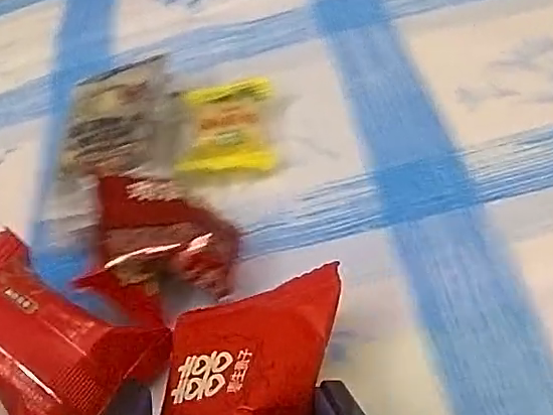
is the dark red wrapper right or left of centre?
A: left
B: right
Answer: A: left
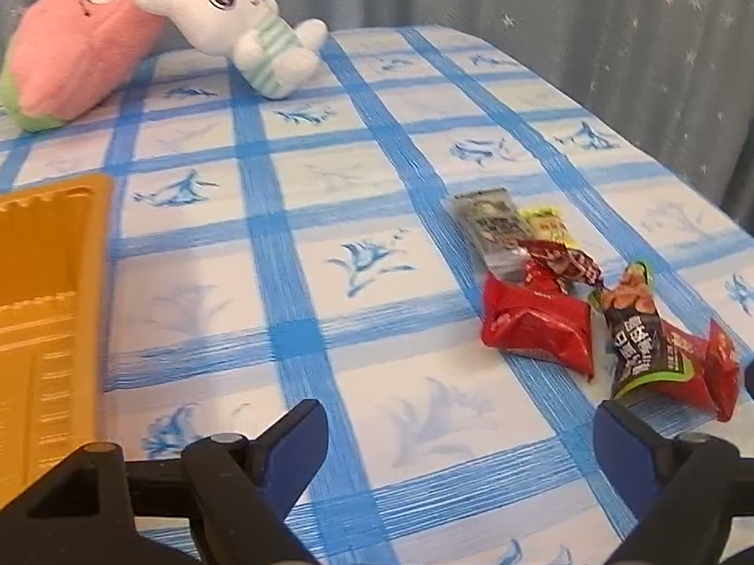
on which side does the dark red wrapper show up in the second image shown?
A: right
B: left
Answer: A: right
